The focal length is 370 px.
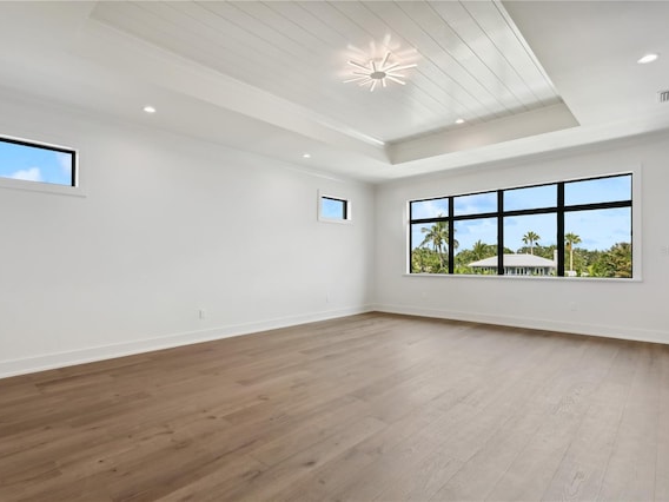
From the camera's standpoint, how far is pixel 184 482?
1782 millimetres

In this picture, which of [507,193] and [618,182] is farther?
[507,193]

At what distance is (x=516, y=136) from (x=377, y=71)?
7.92 ft

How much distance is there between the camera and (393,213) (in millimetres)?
7486

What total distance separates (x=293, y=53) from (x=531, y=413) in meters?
3.43

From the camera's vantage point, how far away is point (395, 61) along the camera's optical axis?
3424 mm

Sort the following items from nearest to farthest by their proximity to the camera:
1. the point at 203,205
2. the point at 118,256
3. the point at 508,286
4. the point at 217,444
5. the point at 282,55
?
1. the point at 217,444
2. the point at 282,55
3. the point at 118,256
4. the point at 203,205
5. the point at 508,286

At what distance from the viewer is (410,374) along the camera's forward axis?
3490 mm

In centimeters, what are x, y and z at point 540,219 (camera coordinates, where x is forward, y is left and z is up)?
(590, -322, 49)

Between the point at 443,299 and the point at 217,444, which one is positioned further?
the point at 443,299

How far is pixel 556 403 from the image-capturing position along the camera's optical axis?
2.82 m

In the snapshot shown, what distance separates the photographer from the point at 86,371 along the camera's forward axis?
3499 mm

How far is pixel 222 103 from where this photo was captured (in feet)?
12.2

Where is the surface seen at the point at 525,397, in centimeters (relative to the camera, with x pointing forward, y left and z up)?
(294, -149, -115)

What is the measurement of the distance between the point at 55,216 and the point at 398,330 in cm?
449

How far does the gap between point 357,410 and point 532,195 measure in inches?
194

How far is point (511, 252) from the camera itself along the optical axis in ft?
20.3

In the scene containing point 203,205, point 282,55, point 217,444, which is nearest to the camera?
point 217,444

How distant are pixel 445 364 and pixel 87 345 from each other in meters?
3.73

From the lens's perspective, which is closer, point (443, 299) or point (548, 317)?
point (548, 317)

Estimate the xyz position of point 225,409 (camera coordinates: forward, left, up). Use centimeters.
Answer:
(266, 79, -114)

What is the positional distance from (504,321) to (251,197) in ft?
14.6

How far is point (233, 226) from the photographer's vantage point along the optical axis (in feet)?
17.2
